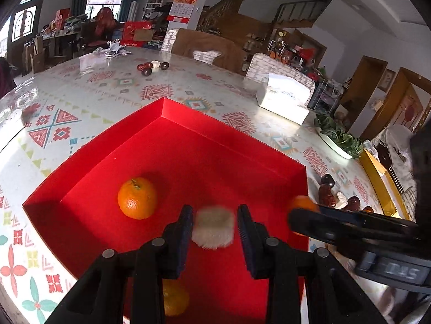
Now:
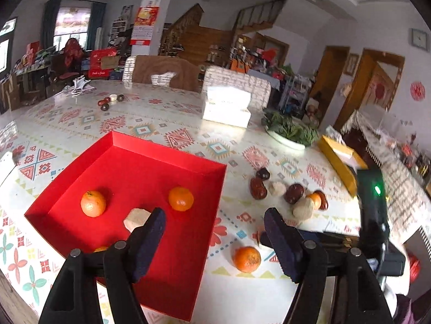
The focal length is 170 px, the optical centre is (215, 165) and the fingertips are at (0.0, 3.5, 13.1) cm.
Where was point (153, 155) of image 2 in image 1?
[216, 137]
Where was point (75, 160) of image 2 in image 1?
[111, 128]
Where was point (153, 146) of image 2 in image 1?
[220, 126]
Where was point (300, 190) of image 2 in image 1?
[358, 204]
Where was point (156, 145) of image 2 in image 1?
[224, 126]
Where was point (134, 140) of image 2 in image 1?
[194, 115]
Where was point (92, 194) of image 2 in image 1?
[140, 185]
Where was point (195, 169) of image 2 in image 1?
[270, 165]
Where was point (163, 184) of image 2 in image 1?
[230, 178]
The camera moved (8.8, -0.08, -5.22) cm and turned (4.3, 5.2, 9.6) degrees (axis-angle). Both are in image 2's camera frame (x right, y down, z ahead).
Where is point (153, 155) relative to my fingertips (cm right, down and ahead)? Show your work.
Match in image 1: (216, 137)
Lens distortion: too large to triangulate
Depth by eye ≈ 29.4 cm
Right of the camera ≈ -11.4 cm
Down from the camera ≈ -1.8 cm
Offset = (right, down, depth) - fingertips = (-11.4, -1.8, 29.4) - (0.0, 3.5, 13.1) = (-11.4, -5.3, 16.3) cm
Between the fingers? no
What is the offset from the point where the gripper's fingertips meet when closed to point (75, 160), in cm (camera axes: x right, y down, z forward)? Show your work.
Match in image 1: (111, 128)
Lens distortion: too large to triangulate
Depth by eye ≈ 20.1 cm
Right of the camera ≈ -22.2 cm
Down from the camera ≈ -0.7 cm
Offset = (right, down, depth) - fingertips = (-22.2, -0.7, 20.1) - (0.0, 3.5, 13.1) = (-22.2, -4.2, 7.0) cm
Between the fingers? no
